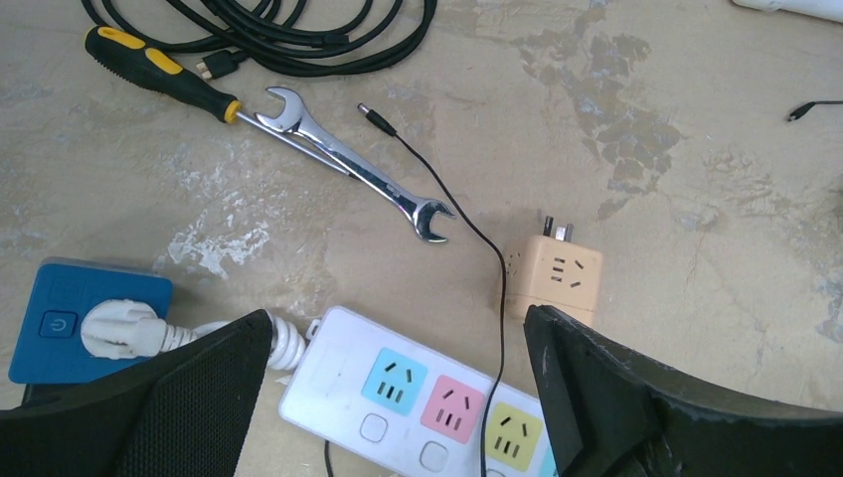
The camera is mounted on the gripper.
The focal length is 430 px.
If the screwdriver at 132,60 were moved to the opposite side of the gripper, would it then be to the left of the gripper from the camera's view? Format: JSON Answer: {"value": "no"}
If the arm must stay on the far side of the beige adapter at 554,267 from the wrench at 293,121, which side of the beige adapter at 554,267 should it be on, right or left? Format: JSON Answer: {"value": "right"}
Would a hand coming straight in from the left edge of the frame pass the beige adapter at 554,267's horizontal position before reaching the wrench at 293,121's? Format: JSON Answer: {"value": "no"}
